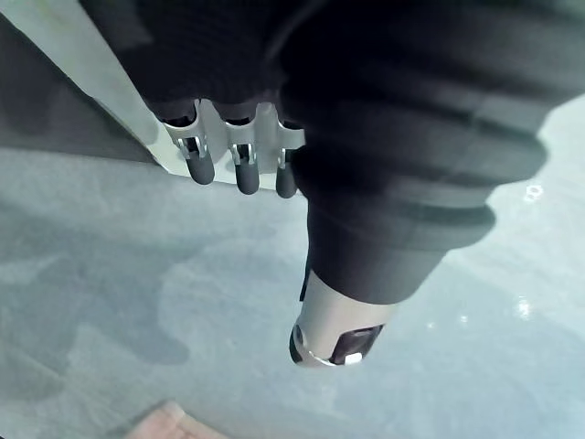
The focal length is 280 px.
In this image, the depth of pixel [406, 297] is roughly 6.9 cm.
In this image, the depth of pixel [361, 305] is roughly 6.9 cm.
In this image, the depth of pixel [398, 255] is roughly 6.2 cm.
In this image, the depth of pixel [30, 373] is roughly 13.0 cm.
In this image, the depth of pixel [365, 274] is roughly 6.4 cm.
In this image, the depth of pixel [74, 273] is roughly 14.0 cm.
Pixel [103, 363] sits 13.3 cm from the camera.
